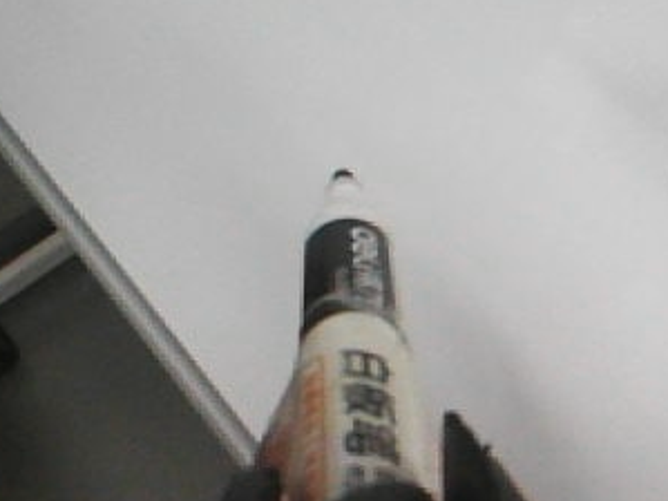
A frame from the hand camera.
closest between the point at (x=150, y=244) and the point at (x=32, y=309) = point at (x=150, y=244)
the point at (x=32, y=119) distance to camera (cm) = 52.7
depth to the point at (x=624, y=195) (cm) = 29.3
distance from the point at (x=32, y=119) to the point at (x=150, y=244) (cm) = 10.2
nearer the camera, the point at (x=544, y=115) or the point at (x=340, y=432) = point at (x=340, y=432)
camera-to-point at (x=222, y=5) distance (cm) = 40.0
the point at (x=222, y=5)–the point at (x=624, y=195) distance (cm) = 17.6
